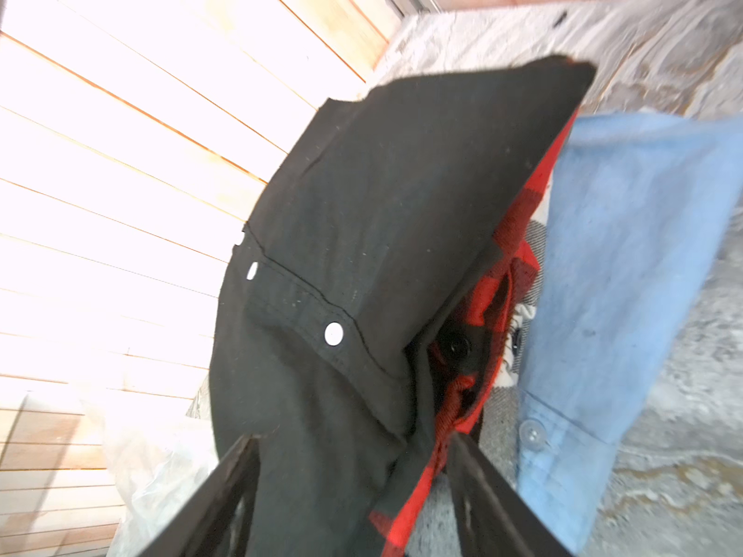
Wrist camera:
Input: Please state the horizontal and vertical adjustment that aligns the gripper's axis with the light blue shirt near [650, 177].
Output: Right: 14.6 centimeters; up: 5.9 centimeters.
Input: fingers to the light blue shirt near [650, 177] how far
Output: ~18.6 centimeters.
